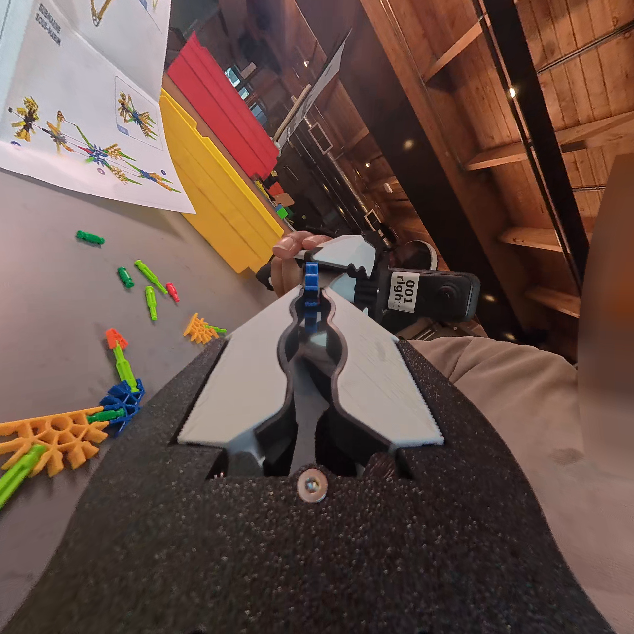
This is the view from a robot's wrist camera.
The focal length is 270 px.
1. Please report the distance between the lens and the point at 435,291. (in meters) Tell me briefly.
0.246 meters, roughly.
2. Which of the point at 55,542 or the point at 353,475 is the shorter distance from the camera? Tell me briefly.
It's the point at 55,542.
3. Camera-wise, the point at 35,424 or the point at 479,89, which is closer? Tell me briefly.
The closer one is the point at 35,424.
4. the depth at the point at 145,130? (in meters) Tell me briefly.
Around 0.327 meters.
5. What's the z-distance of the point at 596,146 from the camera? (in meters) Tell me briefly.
Estimated at 2.427 meters.
